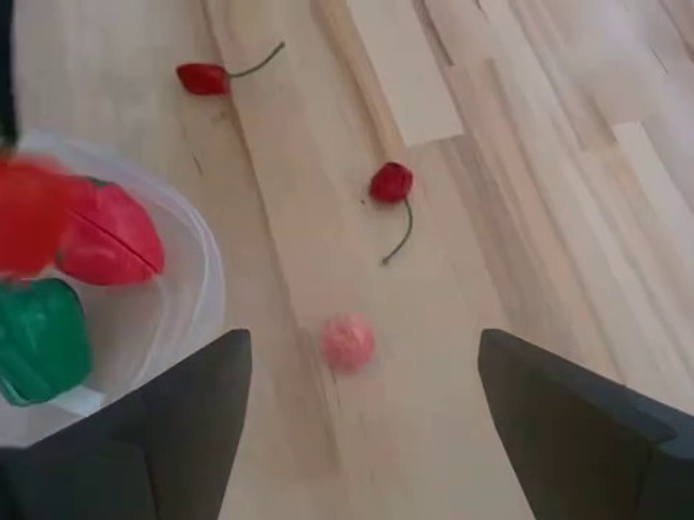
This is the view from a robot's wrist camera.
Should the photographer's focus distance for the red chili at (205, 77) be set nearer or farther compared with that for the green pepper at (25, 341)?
farther
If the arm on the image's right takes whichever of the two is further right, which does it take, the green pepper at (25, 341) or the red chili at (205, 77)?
the red chili
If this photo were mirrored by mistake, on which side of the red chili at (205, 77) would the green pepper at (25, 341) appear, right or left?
right
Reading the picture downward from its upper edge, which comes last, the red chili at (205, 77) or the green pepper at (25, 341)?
the green pepper
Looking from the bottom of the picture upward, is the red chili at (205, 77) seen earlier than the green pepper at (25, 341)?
no
